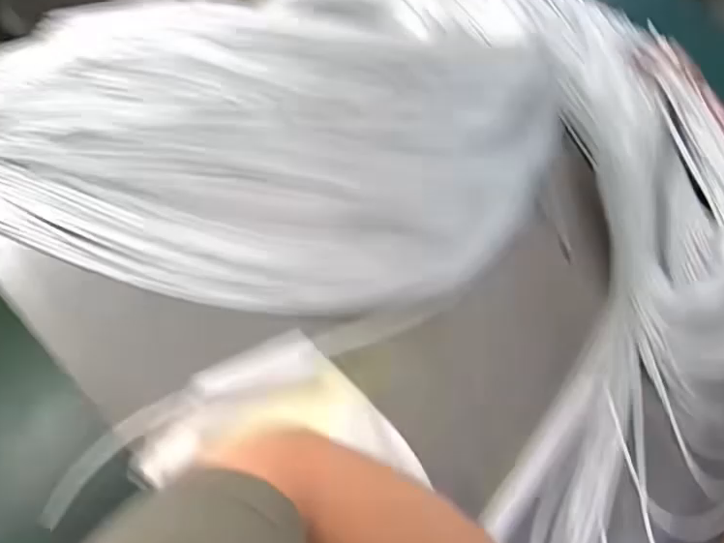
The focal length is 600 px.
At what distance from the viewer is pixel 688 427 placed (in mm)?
461

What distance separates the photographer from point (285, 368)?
36.9 cm

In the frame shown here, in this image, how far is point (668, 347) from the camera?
18.47 inches

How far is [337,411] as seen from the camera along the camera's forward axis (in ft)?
1.204

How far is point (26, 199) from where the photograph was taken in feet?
1.208

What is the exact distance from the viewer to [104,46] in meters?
0.369
